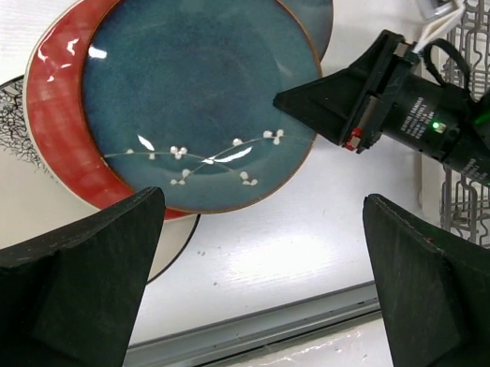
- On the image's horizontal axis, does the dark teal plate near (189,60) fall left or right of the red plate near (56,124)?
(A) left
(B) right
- (B)
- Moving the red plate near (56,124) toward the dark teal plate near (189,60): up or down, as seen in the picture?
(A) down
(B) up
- (B)
